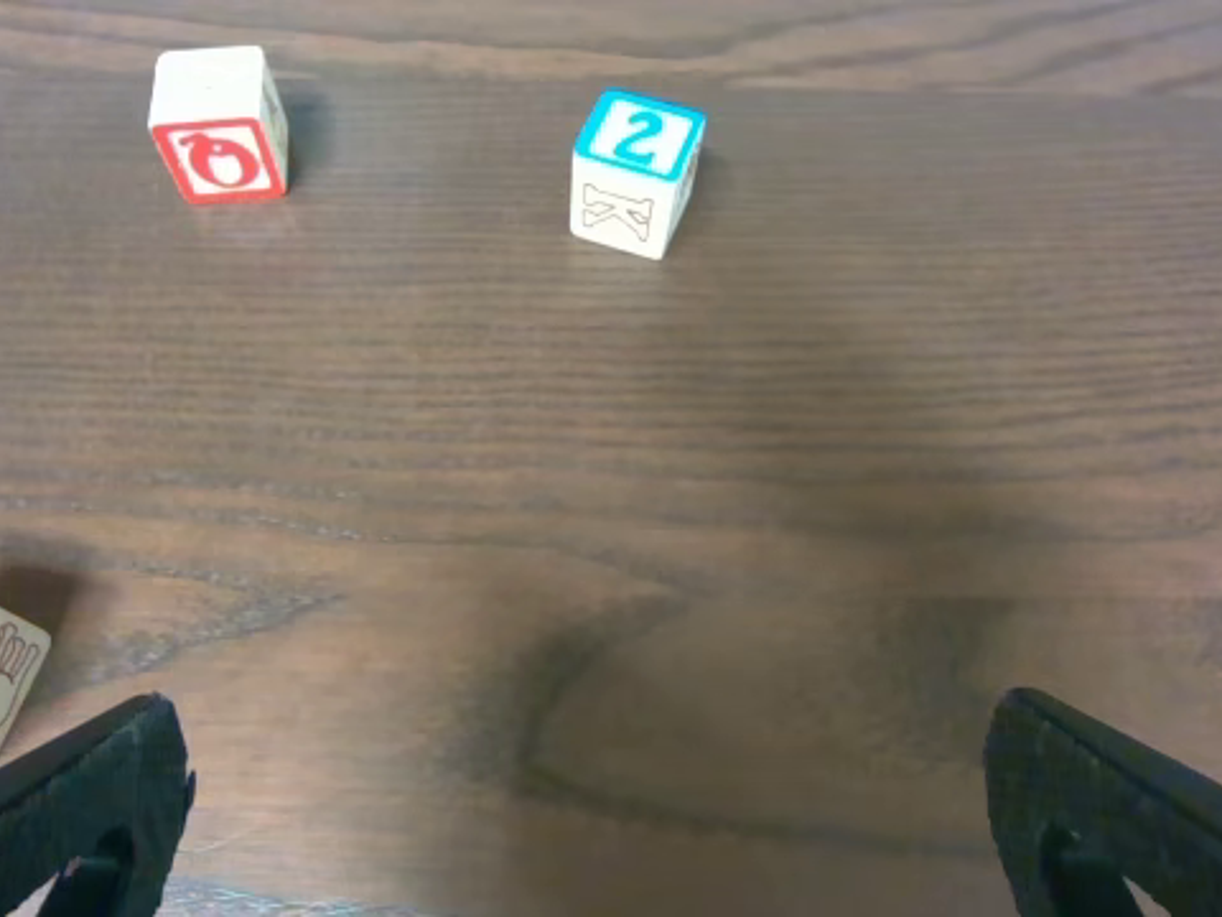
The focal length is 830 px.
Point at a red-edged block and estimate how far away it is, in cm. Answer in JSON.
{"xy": [215, 103], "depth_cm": 22.4}
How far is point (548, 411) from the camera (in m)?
0.21
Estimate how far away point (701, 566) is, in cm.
19.5
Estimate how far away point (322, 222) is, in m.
0.24
